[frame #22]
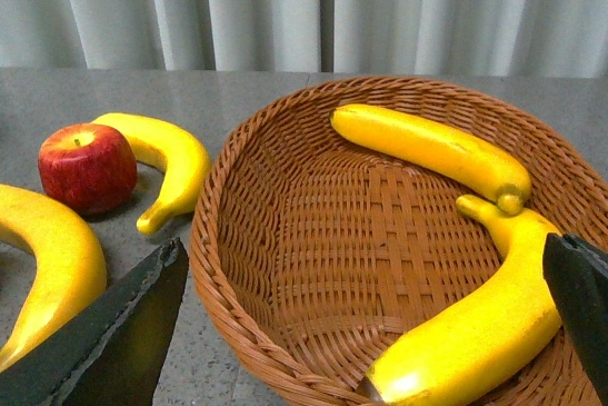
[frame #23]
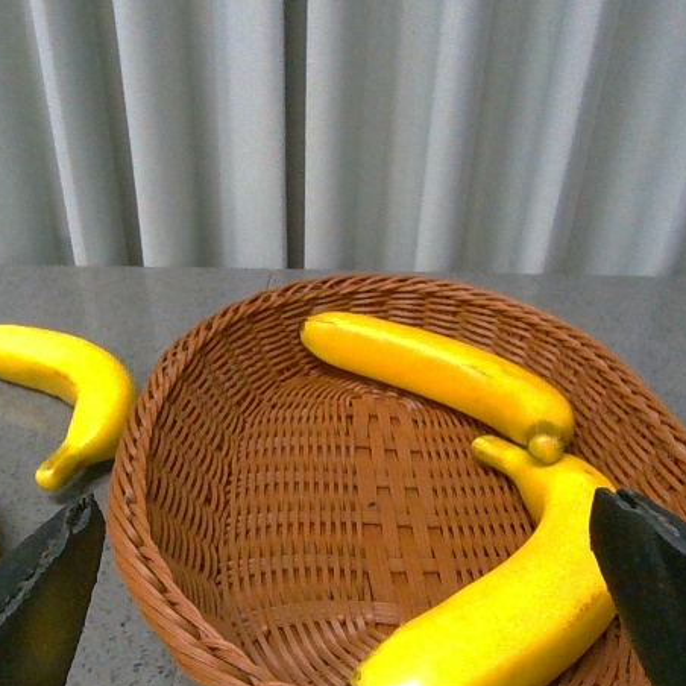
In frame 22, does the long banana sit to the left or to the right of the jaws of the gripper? left
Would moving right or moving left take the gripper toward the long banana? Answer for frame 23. right
